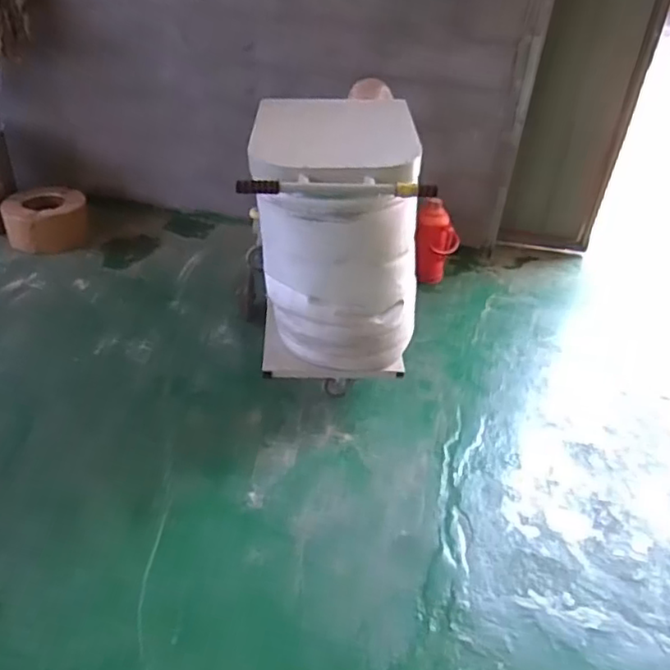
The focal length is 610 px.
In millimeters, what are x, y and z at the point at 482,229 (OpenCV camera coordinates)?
(683, -489, 2842)

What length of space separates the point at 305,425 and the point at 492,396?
2.258 feet

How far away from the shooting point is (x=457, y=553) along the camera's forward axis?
5.535ft

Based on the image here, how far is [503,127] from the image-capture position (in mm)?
2533

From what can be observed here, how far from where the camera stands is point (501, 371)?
7.564ft

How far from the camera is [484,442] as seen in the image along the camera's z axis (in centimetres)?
201.3

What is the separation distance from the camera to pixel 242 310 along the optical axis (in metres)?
2.46

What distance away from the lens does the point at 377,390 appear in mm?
2148

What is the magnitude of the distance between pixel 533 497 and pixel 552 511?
69 mm

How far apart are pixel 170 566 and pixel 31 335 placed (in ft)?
4.06

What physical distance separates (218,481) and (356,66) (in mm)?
1705

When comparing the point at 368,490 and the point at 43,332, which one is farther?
the point at 43,332

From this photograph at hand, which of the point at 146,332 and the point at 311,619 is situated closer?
the point at 311,619

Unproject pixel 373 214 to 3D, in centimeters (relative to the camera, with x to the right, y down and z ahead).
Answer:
(10.4, -32.8, 167.1)

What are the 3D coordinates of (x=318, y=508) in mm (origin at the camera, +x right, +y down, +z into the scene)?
(-46, 504, 1780)

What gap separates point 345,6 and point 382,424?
1594 mm

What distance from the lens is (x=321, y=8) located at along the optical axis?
93.67 inches

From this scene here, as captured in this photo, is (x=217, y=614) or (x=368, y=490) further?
(x=368, y=490)

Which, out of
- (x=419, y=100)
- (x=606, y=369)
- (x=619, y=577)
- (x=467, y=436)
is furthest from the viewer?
(x=419, y=100)

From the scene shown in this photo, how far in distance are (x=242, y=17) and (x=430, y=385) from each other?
5.463 feet

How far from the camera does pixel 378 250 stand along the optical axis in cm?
175.4

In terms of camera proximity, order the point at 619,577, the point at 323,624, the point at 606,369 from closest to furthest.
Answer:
the point at 323,624
the point at 619,577
the point at 606,369

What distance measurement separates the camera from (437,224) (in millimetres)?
2601
